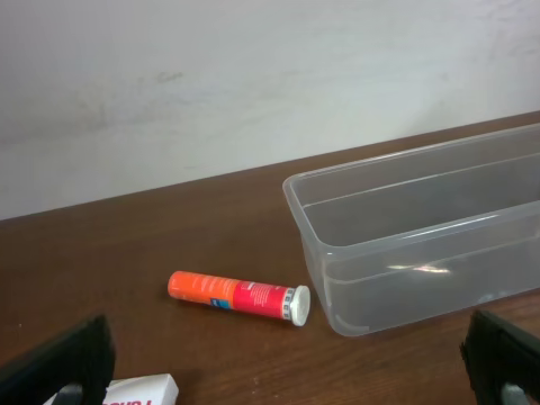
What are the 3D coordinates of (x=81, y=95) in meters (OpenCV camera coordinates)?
(-0.280, -0.160, 0.559)

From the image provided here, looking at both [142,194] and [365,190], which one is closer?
[365,190]

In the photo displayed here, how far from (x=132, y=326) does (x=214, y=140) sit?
348mm

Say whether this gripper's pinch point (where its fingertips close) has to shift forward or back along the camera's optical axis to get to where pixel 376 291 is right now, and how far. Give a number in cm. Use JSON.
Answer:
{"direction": "forward", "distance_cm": 19.2}

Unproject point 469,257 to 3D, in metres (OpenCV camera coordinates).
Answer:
(0.159, 0.043, 0.280)

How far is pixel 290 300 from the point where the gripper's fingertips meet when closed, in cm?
22.2

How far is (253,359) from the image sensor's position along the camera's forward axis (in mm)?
298

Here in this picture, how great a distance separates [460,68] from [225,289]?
22.35 inches

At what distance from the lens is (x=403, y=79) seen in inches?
24.25

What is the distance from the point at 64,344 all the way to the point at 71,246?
487mm

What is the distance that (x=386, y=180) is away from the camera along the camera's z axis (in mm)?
374

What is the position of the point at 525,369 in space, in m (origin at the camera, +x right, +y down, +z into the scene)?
(0.051, 0.033, 0.069)

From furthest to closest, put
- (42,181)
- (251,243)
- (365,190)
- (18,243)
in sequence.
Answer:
(42,181) → (18,243) → (251,243) → (365,190)

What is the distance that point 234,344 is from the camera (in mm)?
315

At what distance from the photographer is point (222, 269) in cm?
41.0

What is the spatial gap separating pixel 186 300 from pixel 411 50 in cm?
52.6

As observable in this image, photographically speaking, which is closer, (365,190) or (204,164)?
(365,190)

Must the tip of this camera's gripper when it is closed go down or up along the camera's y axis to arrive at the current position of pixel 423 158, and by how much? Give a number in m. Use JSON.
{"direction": "up", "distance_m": 0.080}

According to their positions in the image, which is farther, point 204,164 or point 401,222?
point 204,164

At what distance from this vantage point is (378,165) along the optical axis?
36.6 cm

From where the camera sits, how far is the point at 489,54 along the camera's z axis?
0.62 metres

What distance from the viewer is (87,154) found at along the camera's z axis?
1.969 ft

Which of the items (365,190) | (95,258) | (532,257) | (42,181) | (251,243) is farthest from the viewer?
(42,181)

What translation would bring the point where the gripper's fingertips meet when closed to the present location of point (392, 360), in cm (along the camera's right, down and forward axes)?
(8.9, 8.7, 17.9)

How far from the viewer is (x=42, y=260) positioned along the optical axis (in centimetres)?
49.0

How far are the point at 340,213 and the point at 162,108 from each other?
0.35 metres

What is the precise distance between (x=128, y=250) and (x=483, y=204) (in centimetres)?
43.3
